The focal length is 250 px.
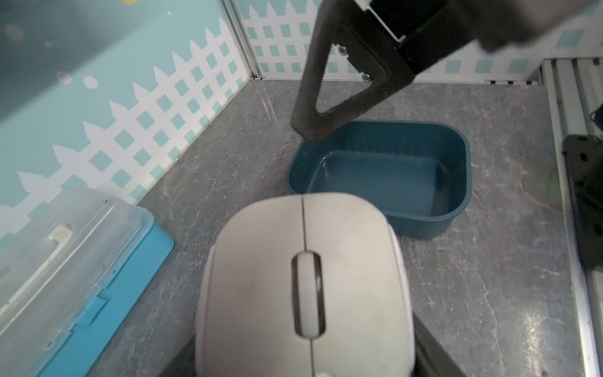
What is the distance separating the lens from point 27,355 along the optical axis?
281mm

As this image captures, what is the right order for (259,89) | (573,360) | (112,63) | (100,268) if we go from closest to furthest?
1. (573,360)
2. (100,268)
3. (112,63)
4. (259,89)

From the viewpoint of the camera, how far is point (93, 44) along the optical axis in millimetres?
462

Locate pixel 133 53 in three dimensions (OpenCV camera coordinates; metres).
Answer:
(-0.349, -0.263, 0.519)

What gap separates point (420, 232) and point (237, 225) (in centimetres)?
29.9

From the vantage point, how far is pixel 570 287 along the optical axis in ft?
0.838

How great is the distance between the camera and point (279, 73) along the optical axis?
78.7cm

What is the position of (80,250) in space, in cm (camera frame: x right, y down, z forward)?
(-27.6, 7.3, 31.6)

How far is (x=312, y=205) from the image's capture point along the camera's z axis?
0.231 feet

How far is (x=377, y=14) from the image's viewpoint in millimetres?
138

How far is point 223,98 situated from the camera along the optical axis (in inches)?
28.83

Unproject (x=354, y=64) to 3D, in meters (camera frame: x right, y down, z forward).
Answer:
(0.032, -0.069, 0.145)

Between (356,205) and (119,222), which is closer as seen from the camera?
(356,205)

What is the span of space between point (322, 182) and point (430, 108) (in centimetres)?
25.5

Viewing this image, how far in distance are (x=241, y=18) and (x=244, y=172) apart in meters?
0.471

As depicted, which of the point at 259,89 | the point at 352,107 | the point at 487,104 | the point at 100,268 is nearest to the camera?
the point at 352,107

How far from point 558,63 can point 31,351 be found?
0.895 meters

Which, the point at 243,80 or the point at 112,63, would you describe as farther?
the point at 243,80

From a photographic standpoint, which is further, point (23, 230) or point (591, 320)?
point (23, 230)

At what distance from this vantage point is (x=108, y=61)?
0.486m

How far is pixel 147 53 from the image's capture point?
54.0 centimetres

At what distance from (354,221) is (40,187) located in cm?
59.1

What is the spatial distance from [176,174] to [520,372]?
0.619 metres
